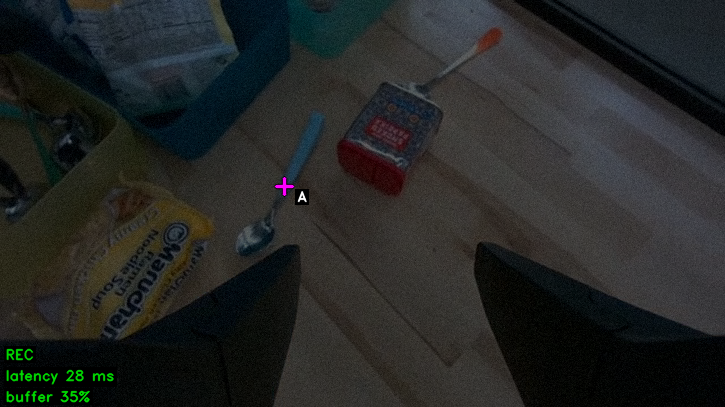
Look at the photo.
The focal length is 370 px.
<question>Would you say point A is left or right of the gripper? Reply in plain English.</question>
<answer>In this image, point A sits on the gripper's left.</answer>
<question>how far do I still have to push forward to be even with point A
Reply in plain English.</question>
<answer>Point A lies ahead of the gripper tips, along the gripper axis, by 9 inches.</answer>
